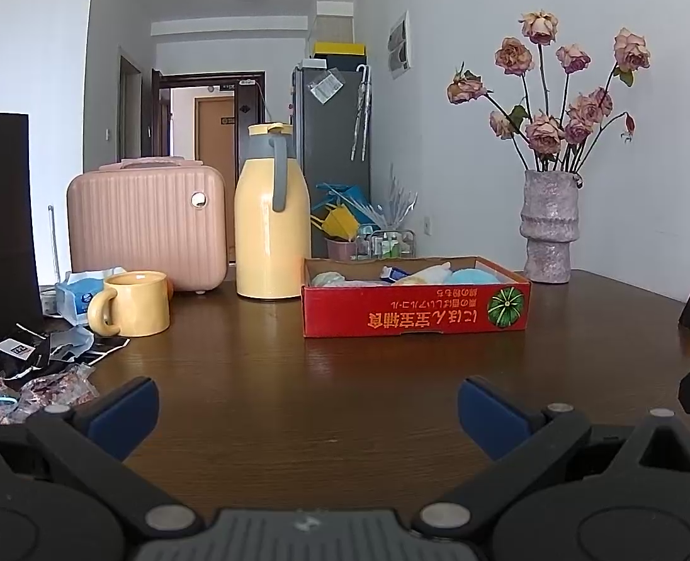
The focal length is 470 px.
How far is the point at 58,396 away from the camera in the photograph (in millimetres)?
395

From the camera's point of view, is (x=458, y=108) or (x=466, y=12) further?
(x=458, y=108)

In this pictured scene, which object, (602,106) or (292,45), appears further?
(292,45)

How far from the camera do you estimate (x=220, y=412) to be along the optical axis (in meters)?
0.422

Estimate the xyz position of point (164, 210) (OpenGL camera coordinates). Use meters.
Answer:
(-0.323, 0.125, -0.796)

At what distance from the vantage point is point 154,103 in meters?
4.216

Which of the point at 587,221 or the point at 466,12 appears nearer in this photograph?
the point at 587,221

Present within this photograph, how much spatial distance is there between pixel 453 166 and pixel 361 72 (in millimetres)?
1710

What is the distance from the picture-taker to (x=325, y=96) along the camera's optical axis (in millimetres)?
3304

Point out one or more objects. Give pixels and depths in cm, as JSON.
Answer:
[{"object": "brown table", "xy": [288, 397], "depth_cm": 45.9}, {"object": "yellow thermos", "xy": [273, 213], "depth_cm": 79.5}, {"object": "red cardboard box", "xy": [417, 305], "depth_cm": 63.3}]

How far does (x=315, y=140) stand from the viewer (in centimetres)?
338.3

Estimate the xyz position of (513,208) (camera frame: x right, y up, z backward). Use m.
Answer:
(0.575, 0.238, -1.520)

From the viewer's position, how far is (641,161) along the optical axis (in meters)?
0.884

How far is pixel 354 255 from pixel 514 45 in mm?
2190

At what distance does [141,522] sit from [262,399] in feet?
1.349

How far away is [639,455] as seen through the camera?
0.069 metres

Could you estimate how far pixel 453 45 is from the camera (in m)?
1.828

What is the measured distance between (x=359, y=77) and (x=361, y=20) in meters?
0.660
